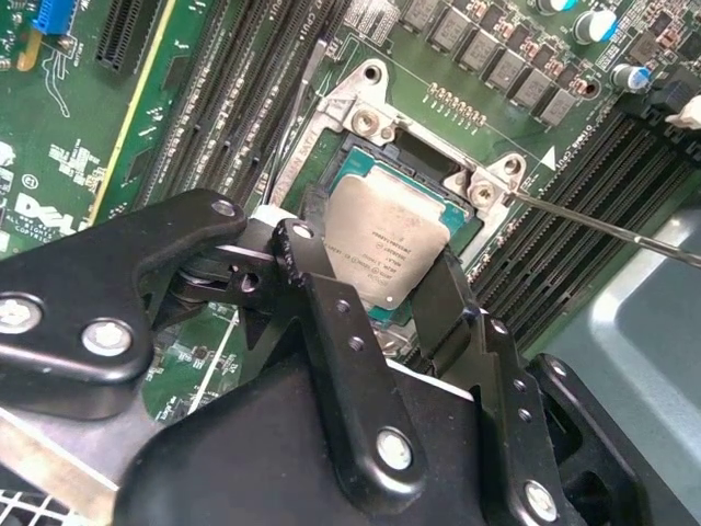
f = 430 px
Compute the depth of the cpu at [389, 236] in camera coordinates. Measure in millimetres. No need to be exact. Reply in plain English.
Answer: About 145 millimeters from the camera.
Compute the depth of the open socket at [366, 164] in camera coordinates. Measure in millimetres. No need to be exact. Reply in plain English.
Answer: About 142 millimeters from the camera.
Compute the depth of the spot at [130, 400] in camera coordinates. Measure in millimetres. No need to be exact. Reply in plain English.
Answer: About 61 millimeters from the camera.
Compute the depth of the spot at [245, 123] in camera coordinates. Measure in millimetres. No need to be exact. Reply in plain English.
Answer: About 139 millimeters from the camera.
